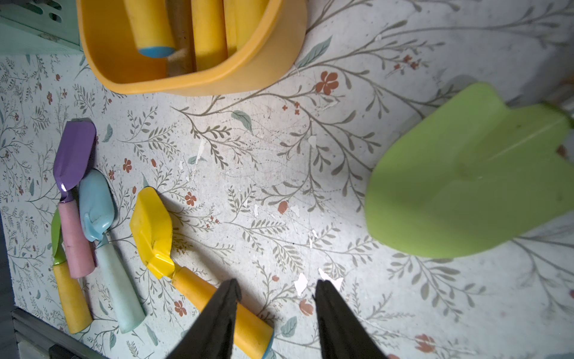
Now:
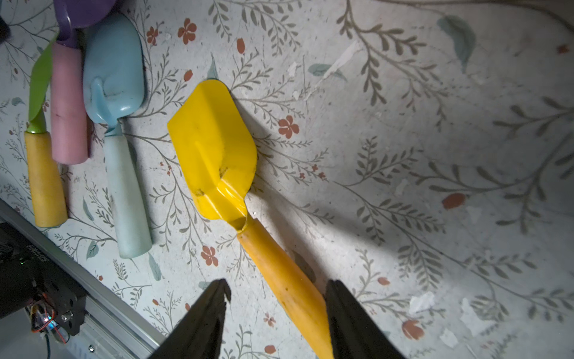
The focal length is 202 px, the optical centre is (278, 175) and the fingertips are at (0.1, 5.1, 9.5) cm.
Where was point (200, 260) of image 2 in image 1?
[176, 314]
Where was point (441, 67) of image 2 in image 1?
[242, 136]
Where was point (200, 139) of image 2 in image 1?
[142, 228]
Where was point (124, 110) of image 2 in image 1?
[104, 226]
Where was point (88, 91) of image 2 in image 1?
[83, 223]
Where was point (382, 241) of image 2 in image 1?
[262, 250]
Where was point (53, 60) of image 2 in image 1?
[60, 213]
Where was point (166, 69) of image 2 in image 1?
[123, 190]
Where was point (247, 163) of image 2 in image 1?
[166, 232]
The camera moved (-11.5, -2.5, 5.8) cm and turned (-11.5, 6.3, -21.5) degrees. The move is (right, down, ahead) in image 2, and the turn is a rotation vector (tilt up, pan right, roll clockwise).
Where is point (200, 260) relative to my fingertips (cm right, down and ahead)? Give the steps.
In image 1: (176, 314)
Lens distortion: small
Without the rotation = (176, 314) rotated by (11.5, -6.3, 21.5) degrees = (121, 221)
Shift in x = 121 - 200 = -79 px
Pixels from centre = 121 - 278 = -157 px
Depth = (focal length * move right - pixels from centre * move ahead) / shift = (202 * (-11.5) - (-157) * 5.8) / (-79) = (-2323 - (-910.6)) / (-79) = -1412.4 / (-79) = 17.9 cm
Right of the camera ≈ -6.8 cm
Down from the camera ≈ 6.9 cm
From the fingertips = (right, down, depth) - fingertips = (-6.8, 6.9, 17.9) - (0.1, 5.1, 9.5) = (-6.9, 1.8, 8.4) cm
Between the fingers? no
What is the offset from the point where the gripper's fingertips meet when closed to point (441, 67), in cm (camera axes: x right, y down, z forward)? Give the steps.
In image 1: (242, 136)
Lens distortion: small
Without the rotation = (242, 136) rotated by (11.5, -6.3, 21.5) degrees = (242, 75)
Shift in x = 242 - 441 = -199 px
Pixels from centre = 242 - 278 = -36 px
Depth = (focal length * move right - pixels from centre * move ahead) / shift = (202 * (-11.5) - (-36) * 5.8) / (-199) = (-2323 - (-208.8)) / (-199) = -2114.2 / (-199) = 10.6 cm
Right of the camera ≈ 8.6 cm
Down from the camera ≈ -5.3 cm
From the fingertips = (right, down, depth) - fingertips = (8.6, -5.3, 10.6) - (0.1, 5.1, 9.5) = (8.5, -10.4, 1.1) cm
Between the fingers? no
